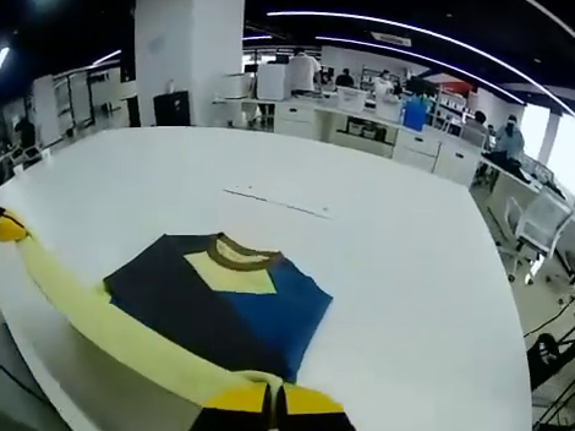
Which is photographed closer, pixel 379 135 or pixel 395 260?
pixel 395 260

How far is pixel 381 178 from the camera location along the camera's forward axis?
2.651 ft

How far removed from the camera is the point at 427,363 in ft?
0.879

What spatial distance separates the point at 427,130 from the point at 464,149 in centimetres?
53.3

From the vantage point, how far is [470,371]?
25.0 centimetres

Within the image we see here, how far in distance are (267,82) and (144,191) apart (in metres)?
2.127

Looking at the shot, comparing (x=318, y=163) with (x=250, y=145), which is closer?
(x=318, y=163)

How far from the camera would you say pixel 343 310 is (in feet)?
1.116

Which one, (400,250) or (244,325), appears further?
(400,250)

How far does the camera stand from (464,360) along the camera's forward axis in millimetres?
267

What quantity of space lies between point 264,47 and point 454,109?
4.826 metres

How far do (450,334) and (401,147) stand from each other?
2.107 metres

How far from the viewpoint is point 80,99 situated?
13.583 feet

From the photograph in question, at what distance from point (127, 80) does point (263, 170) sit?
3280 mm

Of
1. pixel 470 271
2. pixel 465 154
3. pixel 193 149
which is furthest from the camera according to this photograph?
pixel 465 154

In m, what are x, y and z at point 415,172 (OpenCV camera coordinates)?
(0.503, -0.189, 0.929)

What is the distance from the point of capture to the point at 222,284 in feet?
1.169

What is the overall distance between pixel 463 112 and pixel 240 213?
6.284 m

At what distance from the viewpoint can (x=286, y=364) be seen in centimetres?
25.4

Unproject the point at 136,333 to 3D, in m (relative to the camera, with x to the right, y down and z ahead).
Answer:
(-0.101, 0.075, 0.136)

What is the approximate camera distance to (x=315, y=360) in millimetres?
270

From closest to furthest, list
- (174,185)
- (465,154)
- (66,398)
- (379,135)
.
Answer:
(66,398), (174,185), (465,154), (379,135)

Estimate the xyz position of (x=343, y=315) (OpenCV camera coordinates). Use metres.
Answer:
(0.080, 0.136, 0.334)
